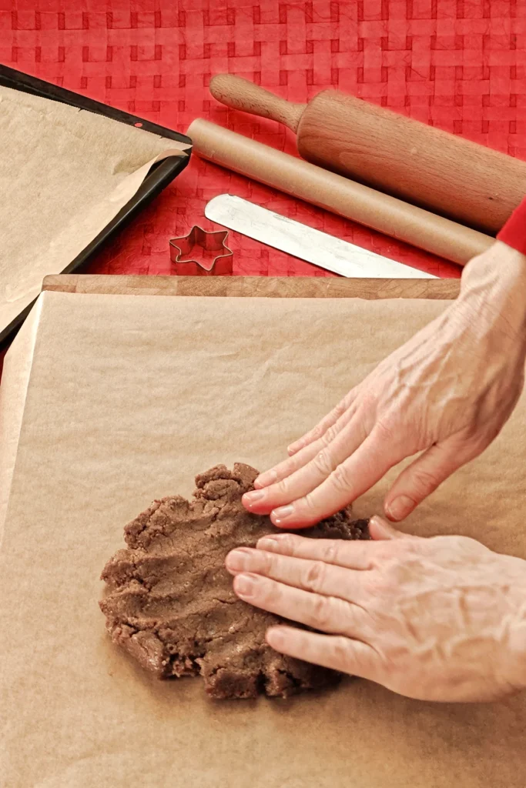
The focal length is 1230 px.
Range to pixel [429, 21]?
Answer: 118.9 cm.
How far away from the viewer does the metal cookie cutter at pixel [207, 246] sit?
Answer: 104.3 cm.
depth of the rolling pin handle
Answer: 110.5 cm.
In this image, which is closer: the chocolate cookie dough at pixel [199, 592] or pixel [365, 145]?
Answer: The chocolate cookie dough at pixel [199, 592].
